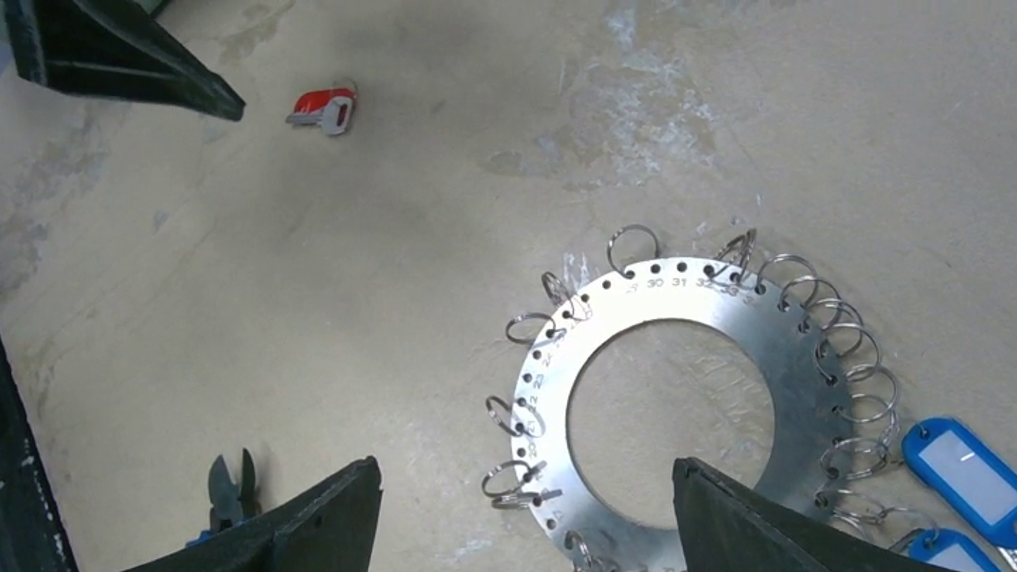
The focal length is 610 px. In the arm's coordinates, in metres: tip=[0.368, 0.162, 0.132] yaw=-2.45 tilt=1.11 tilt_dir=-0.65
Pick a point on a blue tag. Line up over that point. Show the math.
Blue tag: at (952, 462)
Going straight down, the gripper lands at: (645, 474)
Offset right in the picture ~ 0.108 m
Offset up in the picture ~ 0.002 m
Picture right, in the arm's axes = (cos(yaw), sin(yaw)) = (cos(-2.45), sin(-2.45)) = (-0.770, -0.638)
Picture up, in the arm's axes = (-sin(yaw), cos(yaw)) = (0.638, -0.770)
Move = offset right * picture right + offset up * picture up = 0.108 * (-0.770, -0.638) + 0.002 * (0.638, -0.770) = (-0.082, -0.070) m
Target = tip + move = (0.368, 0.162) + (-0.082, -0.070) = (0.286, 0.092) m
Distance to move = sqrt((-0.082)**2 + (-0.070)**2) = 0.108 m
Lined up before the move (within 0.02 m)? 0.108 >= 0.02, so no
